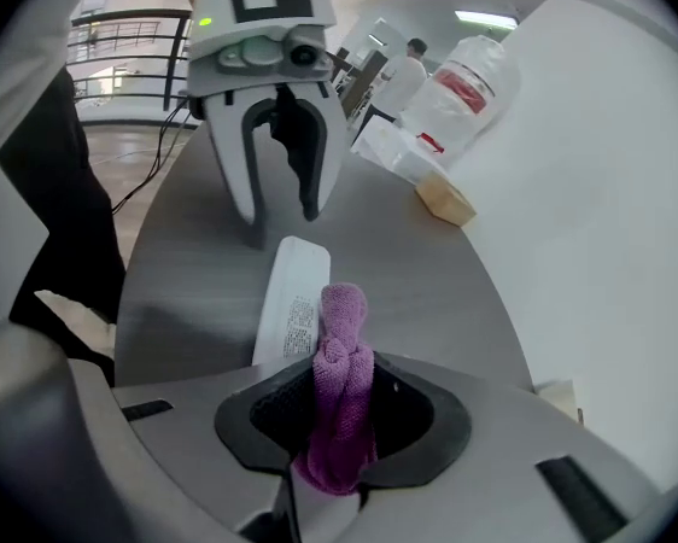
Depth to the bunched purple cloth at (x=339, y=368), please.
Approximately 85 mm.

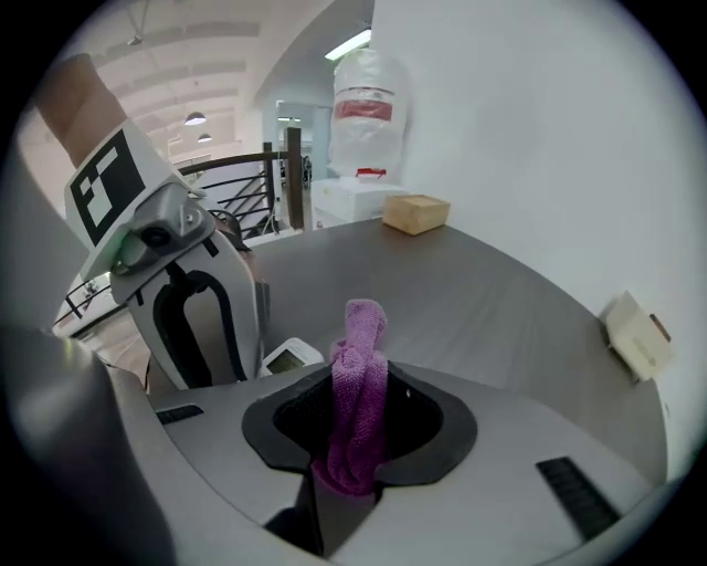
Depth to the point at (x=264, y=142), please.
Approximately 2032 mm.

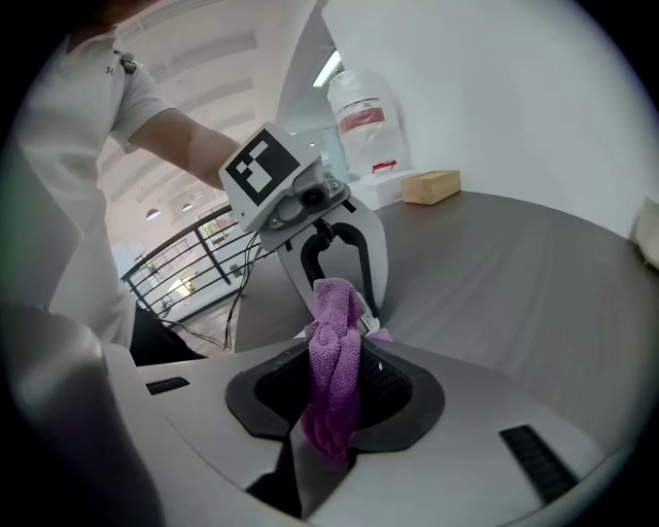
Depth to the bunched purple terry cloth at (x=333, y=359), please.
Approximately 81 mm.

